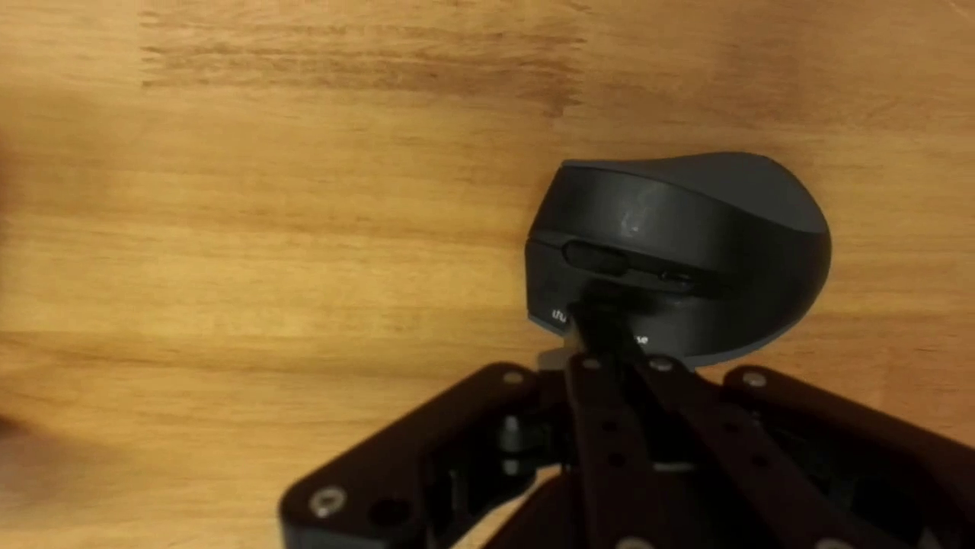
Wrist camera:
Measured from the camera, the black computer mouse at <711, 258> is 6 inches away.
